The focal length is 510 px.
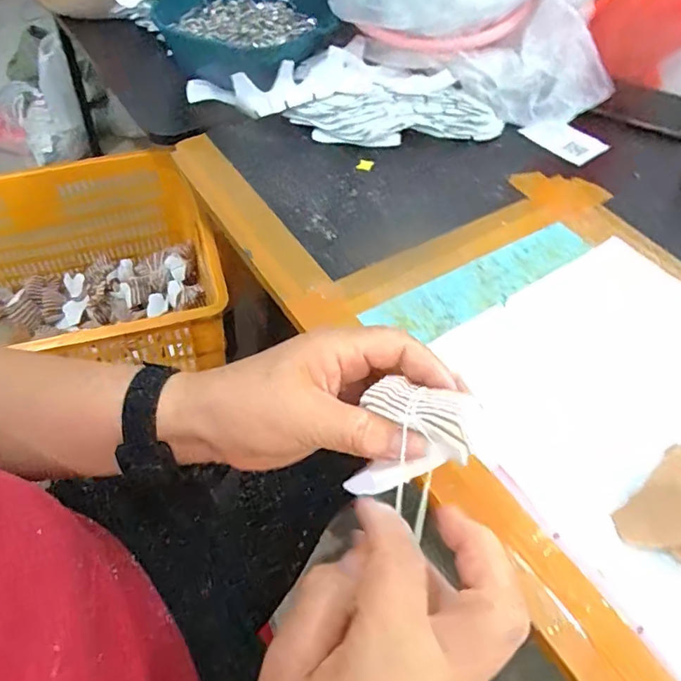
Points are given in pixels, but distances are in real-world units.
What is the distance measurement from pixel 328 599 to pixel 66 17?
3.063ft

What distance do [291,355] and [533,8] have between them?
1.869 feet

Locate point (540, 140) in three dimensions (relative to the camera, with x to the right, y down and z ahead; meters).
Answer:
(0.227, -0.238, 0.634)

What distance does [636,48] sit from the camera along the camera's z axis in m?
0.626

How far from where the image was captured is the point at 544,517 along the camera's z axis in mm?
377

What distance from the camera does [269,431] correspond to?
0.869 feet

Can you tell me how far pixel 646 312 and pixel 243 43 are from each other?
51.3 centimetres

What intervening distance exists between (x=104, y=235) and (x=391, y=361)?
846 millimetres

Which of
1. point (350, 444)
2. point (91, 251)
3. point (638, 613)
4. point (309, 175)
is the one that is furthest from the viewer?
point (91, 251)

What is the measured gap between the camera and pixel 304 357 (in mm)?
275

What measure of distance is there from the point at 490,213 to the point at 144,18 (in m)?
0.562

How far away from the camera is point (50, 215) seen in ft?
2.837

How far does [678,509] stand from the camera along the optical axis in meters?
0.367

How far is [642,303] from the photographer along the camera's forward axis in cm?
50.5

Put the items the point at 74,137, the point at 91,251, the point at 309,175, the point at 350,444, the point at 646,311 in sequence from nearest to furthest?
the point at 350,444, the point at 646,311, the point at 309,175, the point at 91,251, the point at 74,137

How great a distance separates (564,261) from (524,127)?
218mm

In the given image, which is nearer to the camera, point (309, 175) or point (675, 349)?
point (675, 349)

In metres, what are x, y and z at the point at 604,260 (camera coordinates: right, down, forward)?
(0.238, -0.078, 0.525)

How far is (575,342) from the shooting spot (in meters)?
0.471

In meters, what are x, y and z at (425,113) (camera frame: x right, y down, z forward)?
(0.094, -0.269, 0.608)

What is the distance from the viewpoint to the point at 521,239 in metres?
0.531

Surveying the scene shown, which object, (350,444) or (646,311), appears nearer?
(350,444)
